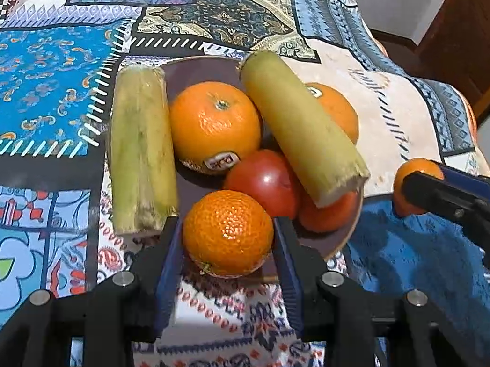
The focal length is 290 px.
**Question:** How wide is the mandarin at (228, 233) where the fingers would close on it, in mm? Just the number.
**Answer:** 36

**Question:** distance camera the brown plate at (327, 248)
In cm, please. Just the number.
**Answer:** 17.4

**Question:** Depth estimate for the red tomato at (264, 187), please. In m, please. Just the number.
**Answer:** 0.151

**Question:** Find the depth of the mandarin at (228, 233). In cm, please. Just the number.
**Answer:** 10.3

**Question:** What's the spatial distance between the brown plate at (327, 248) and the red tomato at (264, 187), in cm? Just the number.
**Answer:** 6.8

